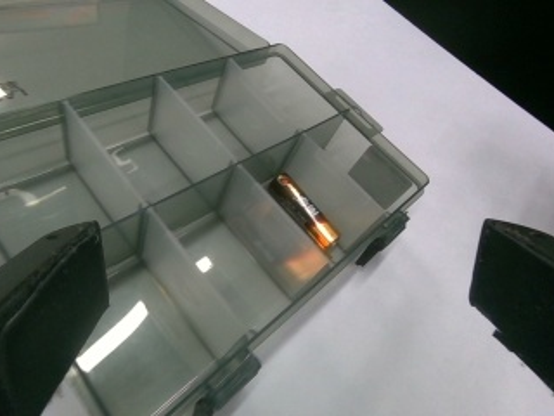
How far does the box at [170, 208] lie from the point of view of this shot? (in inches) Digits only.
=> 6.2
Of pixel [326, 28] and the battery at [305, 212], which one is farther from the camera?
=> pixel [326, 28]
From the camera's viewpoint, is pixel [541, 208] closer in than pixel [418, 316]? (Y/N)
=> N
